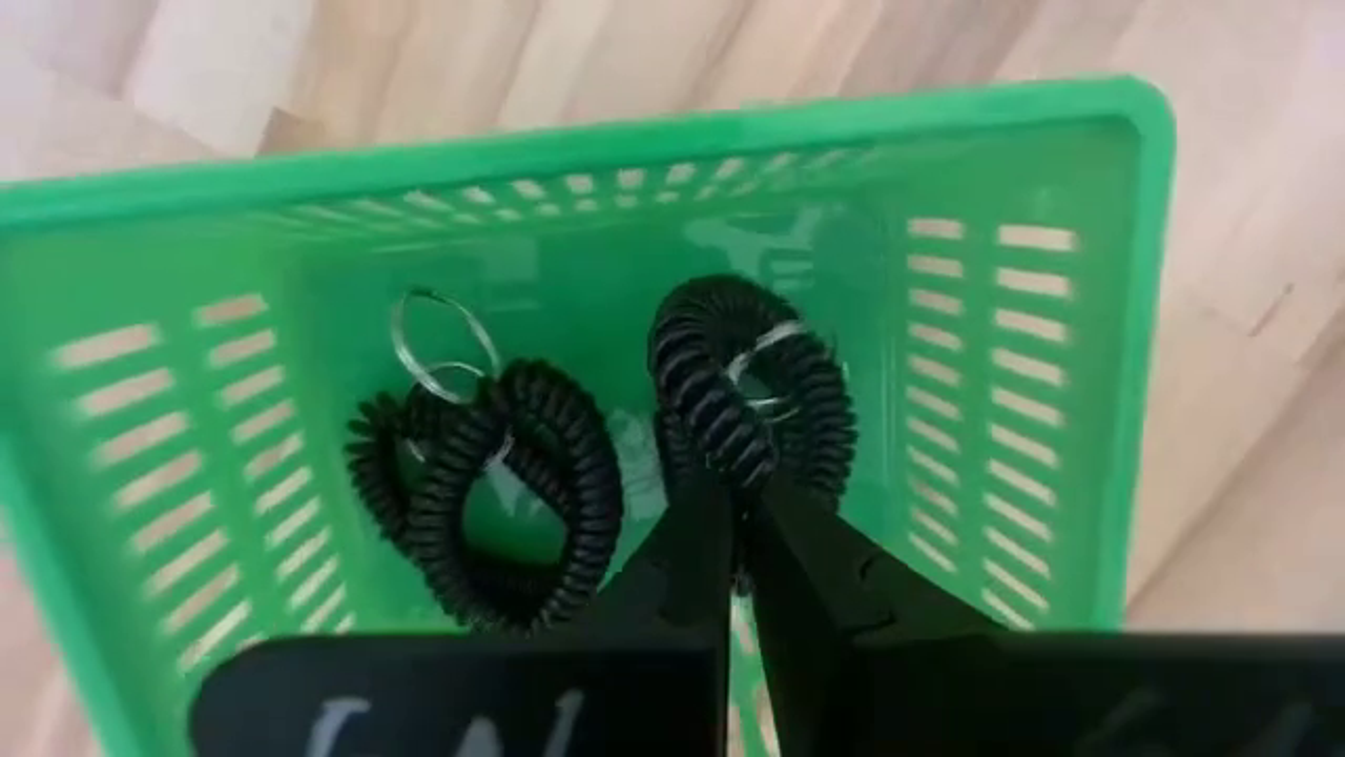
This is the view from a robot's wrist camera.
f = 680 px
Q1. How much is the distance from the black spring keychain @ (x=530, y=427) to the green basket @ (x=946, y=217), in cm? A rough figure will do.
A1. 8cm

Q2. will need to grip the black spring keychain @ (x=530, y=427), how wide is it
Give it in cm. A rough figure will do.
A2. 6cm

